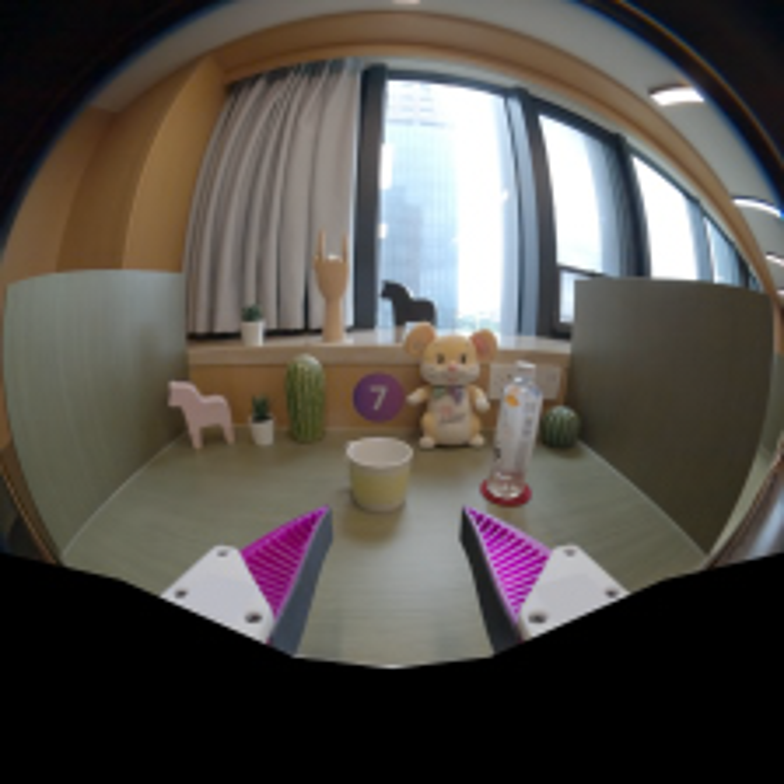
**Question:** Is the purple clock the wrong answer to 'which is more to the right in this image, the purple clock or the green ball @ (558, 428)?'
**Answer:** yes

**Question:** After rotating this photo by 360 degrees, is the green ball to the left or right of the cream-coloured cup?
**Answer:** right

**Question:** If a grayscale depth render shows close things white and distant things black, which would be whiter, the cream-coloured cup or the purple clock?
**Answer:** the cream-coloured cup

